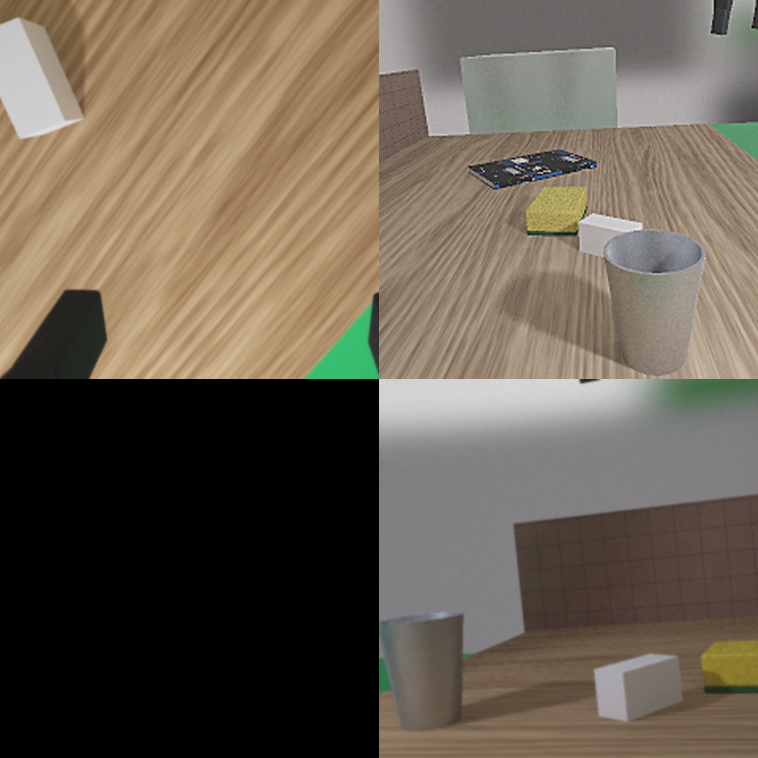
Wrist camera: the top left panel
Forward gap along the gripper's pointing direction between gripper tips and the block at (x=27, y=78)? around 0.223 meters
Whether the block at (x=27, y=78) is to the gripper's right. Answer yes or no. no
